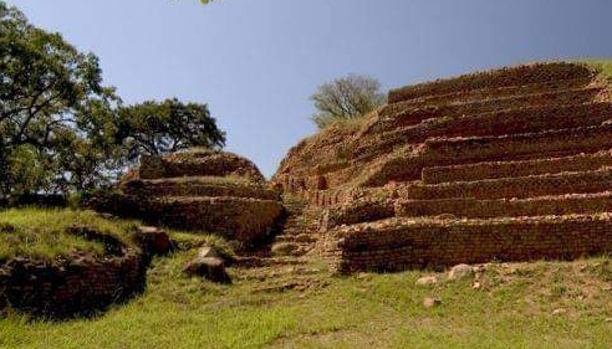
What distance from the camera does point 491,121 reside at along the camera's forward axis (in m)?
15.7

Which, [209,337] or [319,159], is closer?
[209,337]

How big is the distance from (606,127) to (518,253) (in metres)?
6.39

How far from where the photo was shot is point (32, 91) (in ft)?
46.9

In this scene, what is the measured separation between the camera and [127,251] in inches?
380

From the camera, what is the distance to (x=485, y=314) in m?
7.41

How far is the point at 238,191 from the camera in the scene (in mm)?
14602

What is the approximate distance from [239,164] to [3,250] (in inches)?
419

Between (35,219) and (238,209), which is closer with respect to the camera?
(35,219)

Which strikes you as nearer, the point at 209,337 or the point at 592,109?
the point at 209,337

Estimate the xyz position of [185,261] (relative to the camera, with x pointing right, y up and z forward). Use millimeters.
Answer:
(-2422, -1760, 10174)

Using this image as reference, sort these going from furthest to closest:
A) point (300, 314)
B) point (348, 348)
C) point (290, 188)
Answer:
point (290, 188) > point (300, 314) > point (348, 348)

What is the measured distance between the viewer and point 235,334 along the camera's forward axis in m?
6.82

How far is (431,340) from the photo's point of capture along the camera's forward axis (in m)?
6.40

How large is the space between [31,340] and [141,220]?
6.33 meters

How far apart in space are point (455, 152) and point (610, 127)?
4088mm

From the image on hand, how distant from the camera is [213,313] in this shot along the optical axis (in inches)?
313

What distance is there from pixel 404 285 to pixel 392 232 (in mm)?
1281

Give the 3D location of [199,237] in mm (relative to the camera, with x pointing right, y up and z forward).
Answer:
(-2445, -1461, 11580)

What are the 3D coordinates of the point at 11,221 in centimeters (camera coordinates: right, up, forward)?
(-530, -85, 916)

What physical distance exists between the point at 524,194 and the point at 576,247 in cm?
255

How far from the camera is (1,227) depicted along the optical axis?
28.4 ft

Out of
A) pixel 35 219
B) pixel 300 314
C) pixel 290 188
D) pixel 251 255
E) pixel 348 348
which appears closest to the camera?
pixel 348 348
